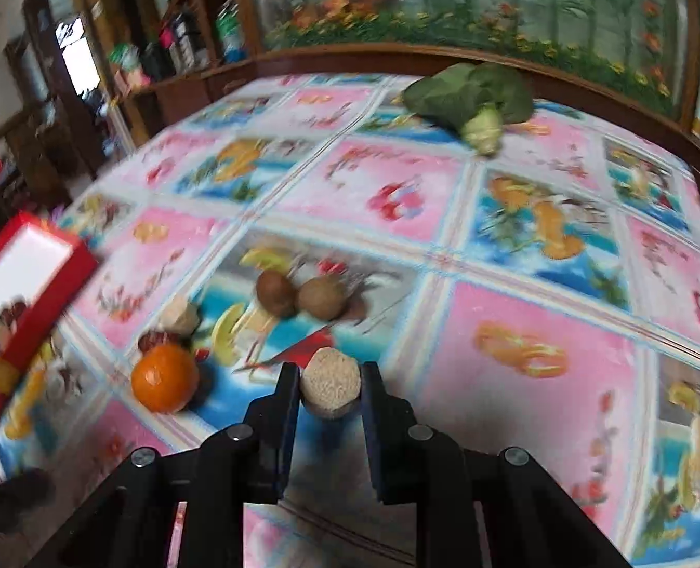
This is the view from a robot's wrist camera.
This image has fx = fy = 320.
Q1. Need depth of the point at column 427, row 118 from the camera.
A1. approx. 13.2 in

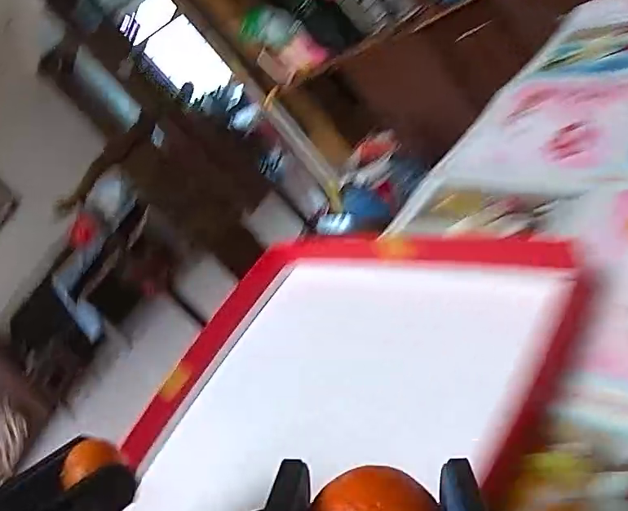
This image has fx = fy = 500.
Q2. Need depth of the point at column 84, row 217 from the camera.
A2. approx. 145.6 in

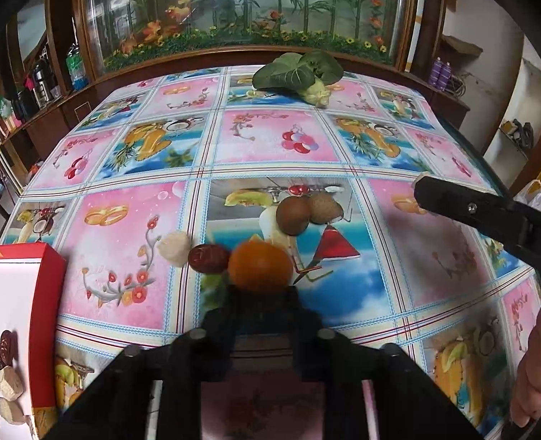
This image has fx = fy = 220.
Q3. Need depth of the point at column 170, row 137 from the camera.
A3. approx. 9.2 in

